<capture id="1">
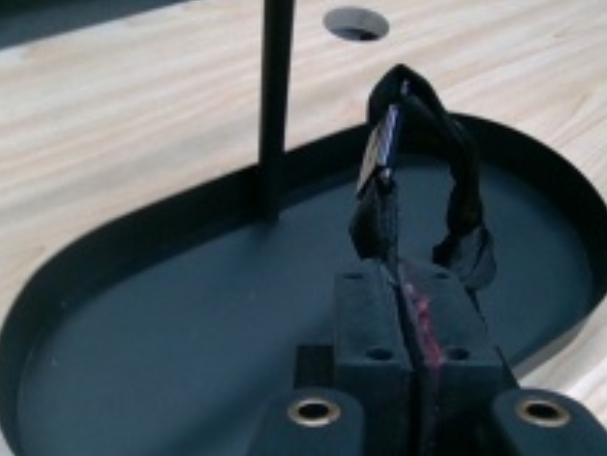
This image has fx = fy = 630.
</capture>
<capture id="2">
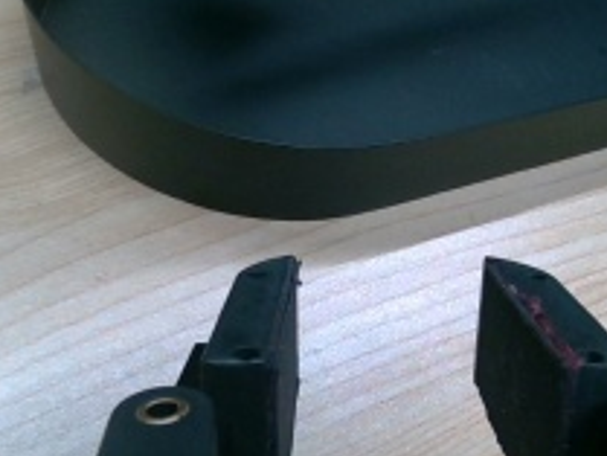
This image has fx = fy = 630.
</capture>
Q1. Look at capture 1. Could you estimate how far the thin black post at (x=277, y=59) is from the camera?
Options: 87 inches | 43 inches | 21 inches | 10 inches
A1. 10 inches

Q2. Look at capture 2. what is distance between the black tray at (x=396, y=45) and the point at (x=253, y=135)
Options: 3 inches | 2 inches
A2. 3 inches

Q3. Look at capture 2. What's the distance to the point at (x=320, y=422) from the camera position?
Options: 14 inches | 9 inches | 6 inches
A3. 6 inches

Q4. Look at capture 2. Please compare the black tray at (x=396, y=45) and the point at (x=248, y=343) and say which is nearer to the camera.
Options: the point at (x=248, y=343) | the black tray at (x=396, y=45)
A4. the point at (x=248, y=343)

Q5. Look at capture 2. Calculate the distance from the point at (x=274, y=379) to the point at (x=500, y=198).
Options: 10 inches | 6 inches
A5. 6 inches

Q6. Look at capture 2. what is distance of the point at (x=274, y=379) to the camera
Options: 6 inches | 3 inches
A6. 3 inches

